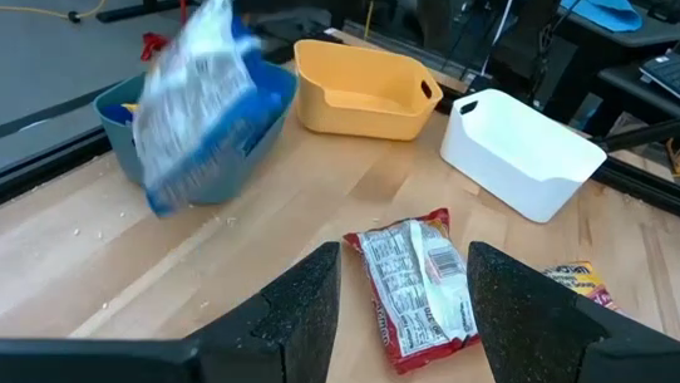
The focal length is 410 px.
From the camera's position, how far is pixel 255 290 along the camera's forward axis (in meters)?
0.369

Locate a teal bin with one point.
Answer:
[267,119]

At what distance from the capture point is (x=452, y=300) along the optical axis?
355mm

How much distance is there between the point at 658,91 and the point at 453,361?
0.896 m

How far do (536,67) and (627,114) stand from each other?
564 mm

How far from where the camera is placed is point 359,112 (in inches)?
21.89

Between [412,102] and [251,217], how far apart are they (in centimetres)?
35.5

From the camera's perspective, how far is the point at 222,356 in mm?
42

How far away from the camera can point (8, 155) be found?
1573mm

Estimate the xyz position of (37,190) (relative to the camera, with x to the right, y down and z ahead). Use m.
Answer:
(-0.289, -0.001, 0.404)

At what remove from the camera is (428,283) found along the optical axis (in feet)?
1.181

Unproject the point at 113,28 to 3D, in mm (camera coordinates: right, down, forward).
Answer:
(-1389, -1004, 2555)

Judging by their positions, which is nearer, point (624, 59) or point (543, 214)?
point (543, 214)

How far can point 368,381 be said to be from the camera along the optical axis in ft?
1.073

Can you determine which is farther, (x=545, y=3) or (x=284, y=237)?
(x=545, y=3)

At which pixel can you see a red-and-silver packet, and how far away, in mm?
(418, 289), 355 mm

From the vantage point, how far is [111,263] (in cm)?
36.2

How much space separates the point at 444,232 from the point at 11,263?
0.382m
